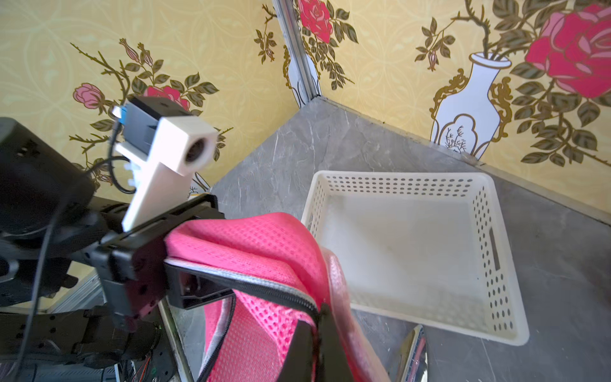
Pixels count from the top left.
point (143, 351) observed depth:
17.4 inches.
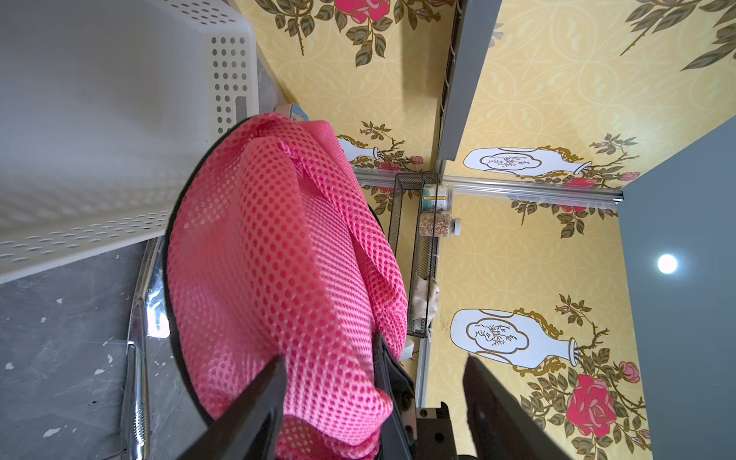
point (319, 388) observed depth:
3.8 inches.
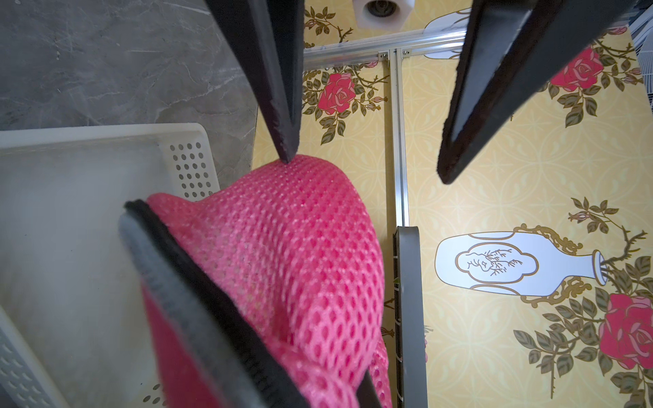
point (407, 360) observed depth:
14.0 inches.
